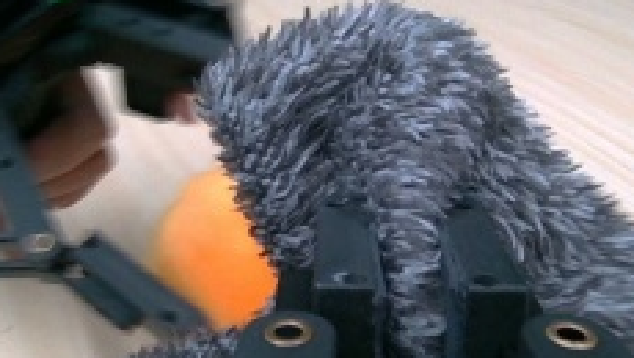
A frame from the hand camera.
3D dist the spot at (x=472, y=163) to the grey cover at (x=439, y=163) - 10 millimeters
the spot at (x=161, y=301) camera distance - 149 millimeters
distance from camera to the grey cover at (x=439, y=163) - 99 millimeters
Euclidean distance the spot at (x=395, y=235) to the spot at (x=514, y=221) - 29 millimeters
